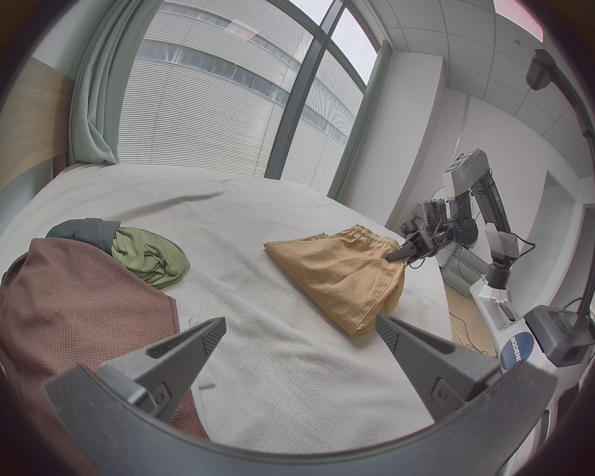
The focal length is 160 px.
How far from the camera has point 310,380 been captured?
147 millimetres

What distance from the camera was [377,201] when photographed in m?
1.936

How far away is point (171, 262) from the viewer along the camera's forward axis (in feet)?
0.649

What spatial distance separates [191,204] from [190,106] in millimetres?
906

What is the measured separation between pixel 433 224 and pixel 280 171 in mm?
1417

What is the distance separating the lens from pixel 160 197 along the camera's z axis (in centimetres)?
38.2

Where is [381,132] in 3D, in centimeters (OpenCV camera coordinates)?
(108.3, -138.1, 169.8)

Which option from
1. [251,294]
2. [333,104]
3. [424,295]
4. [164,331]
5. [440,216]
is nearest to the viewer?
[164,331]

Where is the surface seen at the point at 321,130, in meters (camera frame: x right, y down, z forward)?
(0.260, -1.188, 1.551)

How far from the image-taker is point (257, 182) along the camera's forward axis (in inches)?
40.64

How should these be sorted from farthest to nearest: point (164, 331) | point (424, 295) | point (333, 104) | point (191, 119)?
point (333, 104) → point (191, 119) → point (424, 295) → point (164, 331)

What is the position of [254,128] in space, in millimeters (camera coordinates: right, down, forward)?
(-362, -917, 1154)

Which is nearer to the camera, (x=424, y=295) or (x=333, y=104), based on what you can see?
(x=424, y=295)

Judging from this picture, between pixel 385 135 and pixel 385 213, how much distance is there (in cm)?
102.2

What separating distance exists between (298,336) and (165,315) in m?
0.170

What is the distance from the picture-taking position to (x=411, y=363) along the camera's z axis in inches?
2.07

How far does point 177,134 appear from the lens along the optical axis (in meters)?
0.769

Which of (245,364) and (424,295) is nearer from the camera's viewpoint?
(245,364)

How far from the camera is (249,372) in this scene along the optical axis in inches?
5.47

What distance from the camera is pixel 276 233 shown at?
44.1 cm

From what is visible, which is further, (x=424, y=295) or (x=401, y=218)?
(x=401, y=218)

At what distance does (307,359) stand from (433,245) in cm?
35.5

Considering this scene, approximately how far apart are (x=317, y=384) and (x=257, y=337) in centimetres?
9.4
